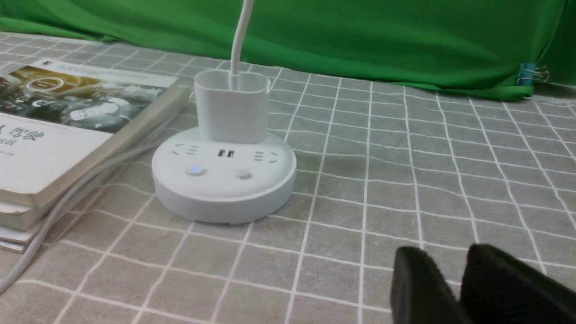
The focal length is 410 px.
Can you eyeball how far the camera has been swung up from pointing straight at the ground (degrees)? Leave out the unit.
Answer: 56
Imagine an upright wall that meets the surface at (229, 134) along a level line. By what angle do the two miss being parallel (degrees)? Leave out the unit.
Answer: 1
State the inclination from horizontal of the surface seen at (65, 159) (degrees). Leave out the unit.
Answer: 1
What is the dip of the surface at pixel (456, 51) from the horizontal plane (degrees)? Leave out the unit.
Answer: 86
